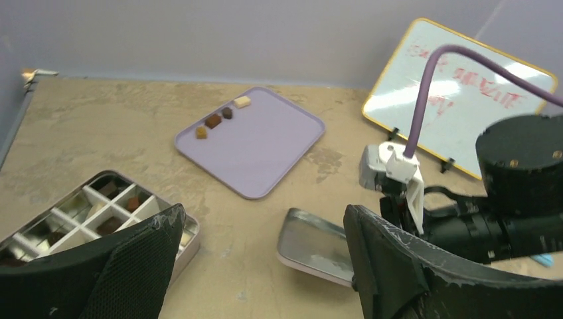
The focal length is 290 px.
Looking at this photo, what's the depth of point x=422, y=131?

about 71 centimetres

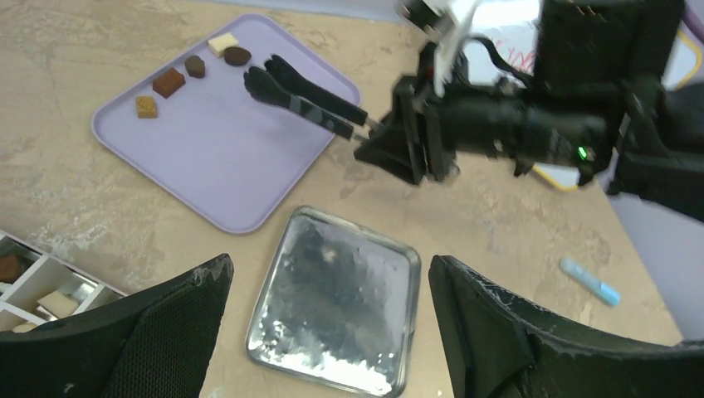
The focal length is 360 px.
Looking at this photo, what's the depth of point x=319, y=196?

about 47 centimetres

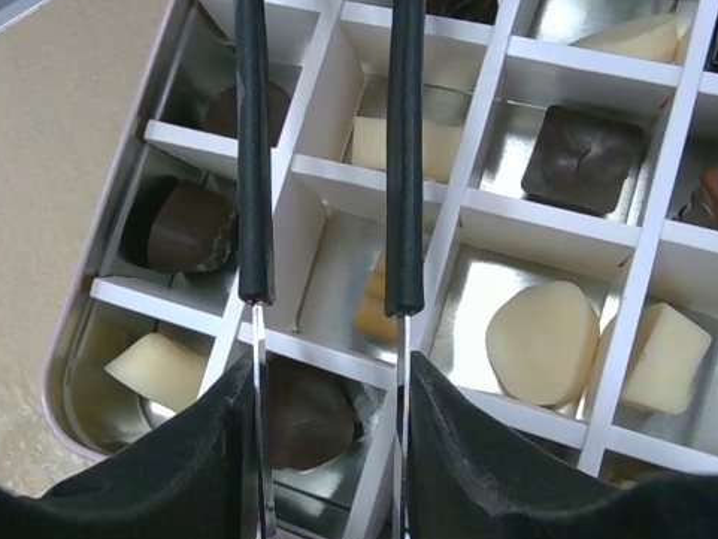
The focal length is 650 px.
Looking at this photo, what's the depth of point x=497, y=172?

about 20 centimetres

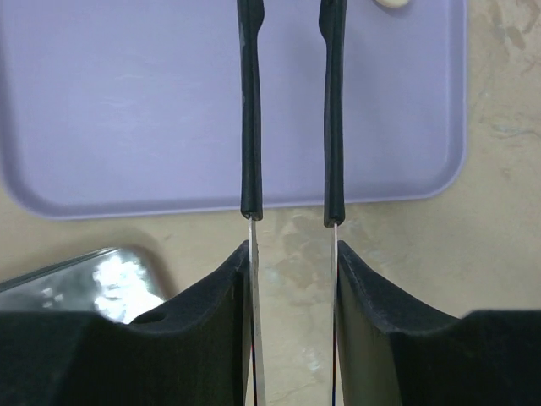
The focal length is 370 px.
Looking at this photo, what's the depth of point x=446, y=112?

about 25 centimetres

